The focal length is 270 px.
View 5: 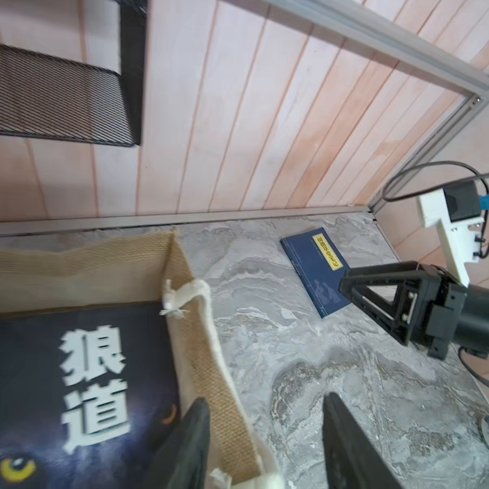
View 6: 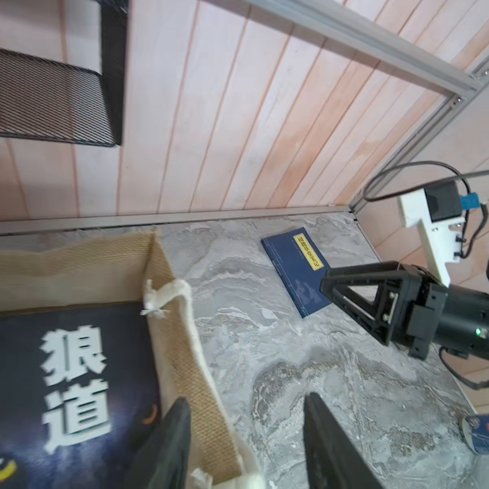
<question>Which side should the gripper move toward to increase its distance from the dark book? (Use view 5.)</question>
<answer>Right</answer>
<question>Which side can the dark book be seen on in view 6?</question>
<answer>Left</answer>
